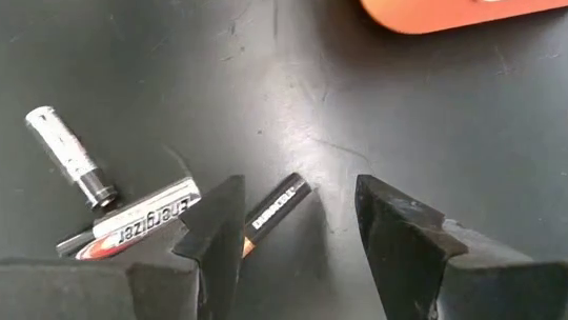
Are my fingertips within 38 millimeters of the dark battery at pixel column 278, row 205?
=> yes
